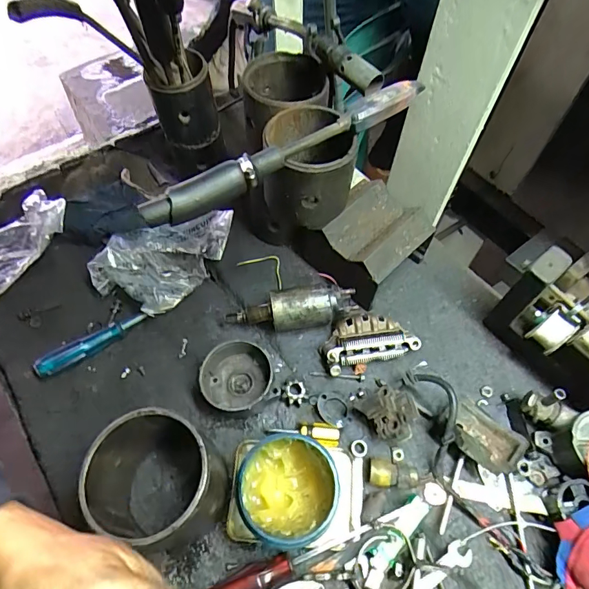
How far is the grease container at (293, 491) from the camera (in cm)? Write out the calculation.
Edges: (287, 433), (287, 551)
True size ≈ 11.1 cm
Size in pixels = 551 - 433 = 118 px
Focal length ≈ 430 px
Depth = focal length * true size / size in pixels = 430 * 11.1 / 118 = 40.4 cm
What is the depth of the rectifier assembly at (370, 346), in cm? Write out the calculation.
Edges: (325, 367), (419, 338)
True size ≈ 12.0 cm
Size in pixels = sqrt((419 - 325)^2 + (367 - 338)^2) = 98 px
Depth = focal length * true size / size in pixels = 430 * 12.0 / 98 = 52.7 cm
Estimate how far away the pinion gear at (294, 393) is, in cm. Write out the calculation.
Edges: (297, 379), (297, 405)
True size ≈ 2.9 cm
Size in pixels = 405 - 379 = 26 px
Depth = focal length * true size / size in pixels = 430 * 2.9 / 26 = 48.0 cm
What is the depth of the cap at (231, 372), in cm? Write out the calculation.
Edges: (198, 376), (273, 376)
True size ≈ 8.6 cm
Size in pixels = 273 - 198 = 75 px
Depth = focal length * true size / size in pixels = 430 * 8.6 / 75 = 49.3 cm
